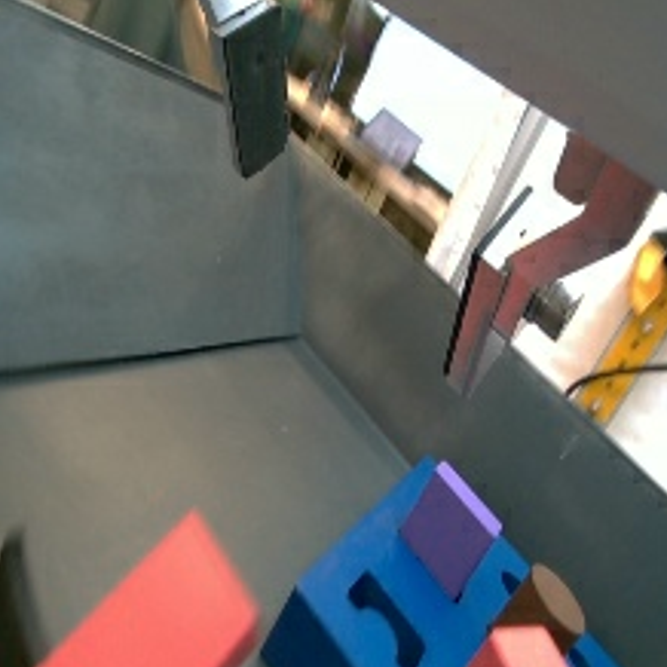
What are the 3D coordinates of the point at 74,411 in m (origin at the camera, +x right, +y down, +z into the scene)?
(-0.185, 0.042, 0.338)

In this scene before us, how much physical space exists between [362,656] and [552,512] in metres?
0.302

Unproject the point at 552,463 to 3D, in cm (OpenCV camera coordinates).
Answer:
(22.5, 10.1, 49.0)

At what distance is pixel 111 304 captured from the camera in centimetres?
39.2

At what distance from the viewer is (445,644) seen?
0.306 metres

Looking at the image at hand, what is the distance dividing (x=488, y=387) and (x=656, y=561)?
0.637 feet

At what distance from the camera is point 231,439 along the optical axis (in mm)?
410

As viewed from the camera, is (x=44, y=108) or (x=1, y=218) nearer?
(x=1, y=218)

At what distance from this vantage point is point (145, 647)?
15.4 centimetres

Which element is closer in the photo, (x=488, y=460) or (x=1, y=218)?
(x=1, y=218)

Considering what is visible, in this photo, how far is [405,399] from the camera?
0.551 metres

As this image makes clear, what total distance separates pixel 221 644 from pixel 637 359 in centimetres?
50.1

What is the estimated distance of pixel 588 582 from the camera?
464 mm

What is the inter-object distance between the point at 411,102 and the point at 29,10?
164.1cm

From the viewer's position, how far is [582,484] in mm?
477

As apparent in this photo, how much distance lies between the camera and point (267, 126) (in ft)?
0.521

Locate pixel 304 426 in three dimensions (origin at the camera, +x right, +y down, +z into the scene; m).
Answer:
(-0.029, 0.071, 0.482)

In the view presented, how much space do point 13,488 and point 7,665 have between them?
0.119 metres

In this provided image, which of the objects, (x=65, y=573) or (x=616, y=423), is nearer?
(x=65, y=573)

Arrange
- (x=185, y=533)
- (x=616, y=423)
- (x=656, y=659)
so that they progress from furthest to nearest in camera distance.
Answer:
(x=616, y=423) → (x=656, y=659) → (x=185, y=533)

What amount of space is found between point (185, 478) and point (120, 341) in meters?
0.110

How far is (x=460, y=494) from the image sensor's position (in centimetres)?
33.5

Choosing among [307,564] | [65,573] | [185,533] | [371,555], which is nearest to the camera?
[185,533]
